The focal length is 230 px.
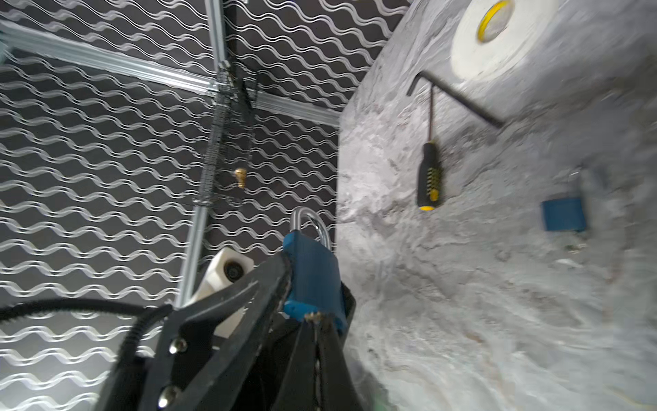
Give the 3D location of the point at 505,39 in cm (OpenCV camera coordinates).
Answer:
(20.5, -16.3, 24.9)

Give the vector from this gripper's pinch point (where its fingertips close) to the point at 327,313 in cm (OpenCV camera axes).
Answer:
(0.6, -0.2, 1.0)

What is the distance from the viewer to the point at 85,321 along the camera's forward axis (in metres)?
0.52

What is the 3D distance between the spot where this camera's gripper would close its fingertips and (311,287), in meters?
0.02

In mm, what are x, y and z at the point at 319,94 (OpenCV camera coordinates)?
(9, -329, 768)

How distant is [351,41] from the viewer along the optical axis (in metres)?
0.59

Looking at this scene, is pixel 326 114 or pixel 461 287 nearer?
pixel 461 287

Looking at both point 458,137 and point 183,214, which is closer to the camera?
point 458,137

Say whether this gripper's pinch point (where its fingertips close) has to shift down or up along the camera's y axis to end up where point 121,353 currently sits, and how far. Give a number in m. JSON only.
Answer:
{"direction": "down", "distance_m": 0.020}

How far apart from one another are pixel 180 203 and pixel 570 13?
2.493 ft

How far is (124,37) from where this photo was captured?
24.15 inches

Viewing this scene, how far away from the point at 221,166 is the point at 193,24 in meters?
0.34

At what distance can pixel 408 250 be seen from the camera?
37.1 centimetres

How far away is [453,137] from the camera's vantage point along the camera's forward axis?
31.2cm

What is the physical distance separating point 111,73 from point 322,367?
3.063 feet

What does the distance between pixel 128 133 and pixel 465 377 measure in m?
0.87

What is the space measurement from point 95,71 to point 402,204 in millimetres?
896

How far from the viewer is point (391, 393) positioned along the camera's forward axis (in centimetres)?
36.5

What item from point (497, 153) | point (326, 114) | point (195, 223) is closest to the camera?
point (497, 153)

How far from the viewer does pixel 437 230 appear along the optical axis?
12.52 inches

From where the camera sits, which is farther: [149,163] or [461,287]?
[149,163]

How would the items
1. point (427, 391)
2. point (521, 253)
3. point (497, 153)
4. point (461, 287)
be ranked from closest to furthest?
point (521, 253)
point (497, 153)
point (461, 287)
point (427, 391)

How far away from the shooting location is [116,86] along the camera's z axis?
26.08 inches

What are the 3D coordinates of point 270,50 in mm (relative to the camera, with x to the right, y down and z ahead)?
(-127, -386, 635)

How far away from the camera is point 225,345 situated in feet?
0.29

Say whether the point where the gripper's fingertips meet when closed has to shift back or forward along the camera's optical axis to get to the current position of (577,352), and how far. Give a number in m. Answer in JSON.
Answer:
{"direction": "forward", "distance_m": 0.079}

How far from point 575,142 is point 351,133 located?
519mm
